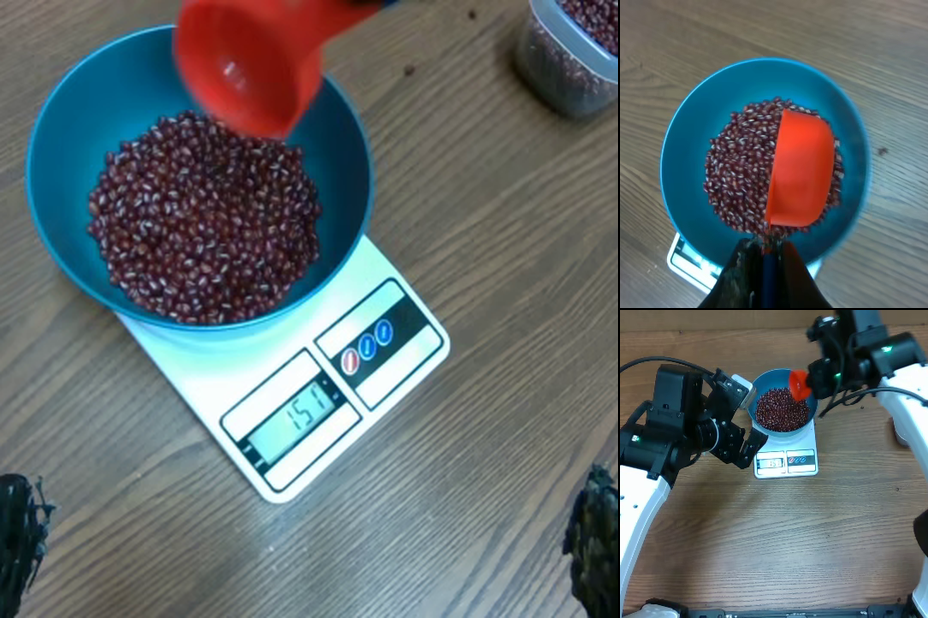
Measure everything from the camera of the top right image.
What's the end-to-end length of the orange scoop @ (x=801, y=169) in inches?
2.1 in
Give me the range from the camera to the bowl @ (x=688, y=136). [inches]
10.0 in
